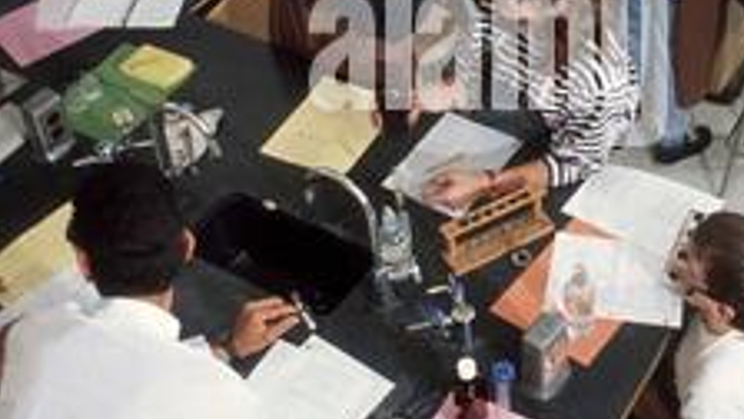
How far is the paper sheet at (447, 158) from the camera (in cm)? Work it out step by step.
Opposite edges: (382, 184), (520, 142)
Physical size ≈ 31.1 cm
Size in the image = sqrt((520 - 382)^2 + (184 - 142)^2) = 144 px
Focal length ≈ 1180 px
Depth = focal length * physical size / size in the image = 1180 * 31.1 / 144 = 254.8 cm
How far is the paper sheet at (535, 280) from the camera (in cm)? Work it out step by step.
Opposite edges: (590, 227), (511, 327)
Physical size ≈ 24.0 cm
Size in the image = sqrt((590 - 511)^2 + (327 - 227)^2) = 127 px
Depth = focal length * physical size / size in the image = 1180 * 24.0 / 127 = 223.0 cm
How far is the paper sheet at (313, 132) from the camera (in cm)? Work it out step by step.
Opposite edges: (365, 87), (297, 168)
Physical size ≈ 23.0 cm
Size in the image = sqrt((365 - 297)^2 + (168 - 87)^2) = 106 px
Depth = focal length * physical size / size in the image = 1180 * 23.0 / 106 = 256.0 cm
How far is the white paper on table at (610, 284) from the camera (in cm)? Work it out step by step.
Opposite edges: (546, 283), (682, 306)
Physical size ≈ 26.5 cm
Size in the image = sqrt((682 - 546)^2 + (306 - 283)^2) = 138 px
Depth = focal length * physical size / size in the image = 1180 * 26.5 / 138 = 226.6 cm
